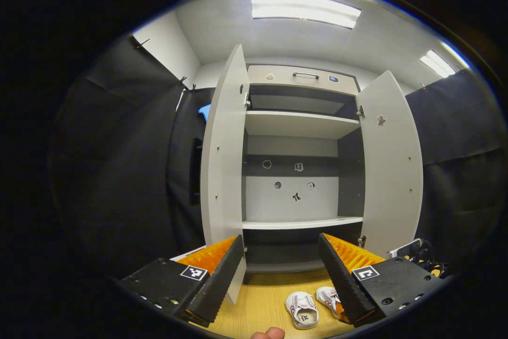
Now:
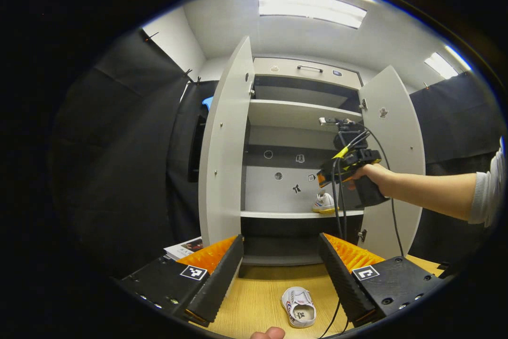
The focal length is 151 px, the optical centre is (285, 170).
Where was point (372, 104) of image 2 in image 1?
[369, 111]
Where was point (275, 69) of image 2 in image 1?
[270, 77]
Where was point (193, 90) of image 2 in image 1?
[188, 98]
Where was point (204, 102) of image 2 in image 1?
[200, 110]
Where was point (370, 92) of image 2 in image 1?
[367, 98]
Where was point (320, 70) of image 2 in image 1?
[316, 77]
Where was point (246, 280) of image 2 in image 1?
[251, 286]
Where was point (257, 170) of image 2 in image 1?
[256, 180]
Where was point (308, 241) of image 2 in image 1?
[309, 247]
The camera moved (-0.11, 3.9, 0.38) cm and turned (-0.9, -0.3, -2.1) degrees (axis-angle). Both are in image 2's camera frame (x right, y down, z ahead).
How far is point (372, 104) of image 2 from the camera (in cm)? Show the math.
Same point in image 1: (369, 111)
Lens distortion: too large to triangulate
Depth by eye ≈ 45.2 cm
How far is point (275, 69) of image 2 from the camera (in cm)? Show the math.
Same point in image 1: (270, 77)
Lens distortion: too large to triangulate
Depth by eye ≈ 49.8 cm
